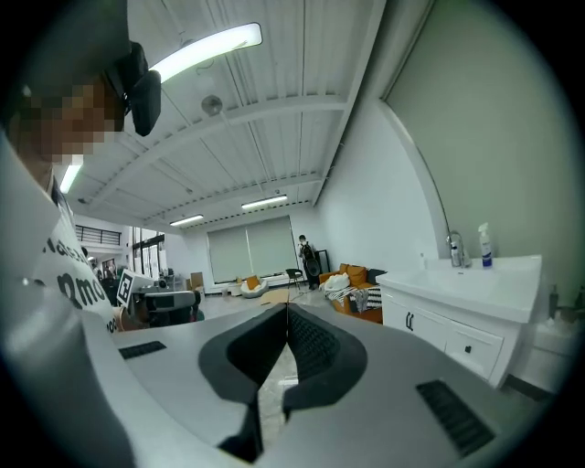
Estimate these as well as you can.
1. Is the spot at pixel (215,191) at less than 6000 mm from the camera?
yes
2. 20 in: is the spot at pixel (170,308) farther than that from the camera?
no
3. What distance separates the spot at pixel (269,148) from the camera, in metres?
approximately 1.847 m
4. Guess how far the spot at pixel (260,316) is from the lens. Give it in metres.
approximately 0.085 m
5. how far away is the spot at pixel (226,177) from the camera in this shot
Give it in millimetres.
approximately 2289 mm
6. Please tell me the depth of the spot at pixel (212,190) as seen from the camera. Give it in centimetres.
approximately 257.4 cm
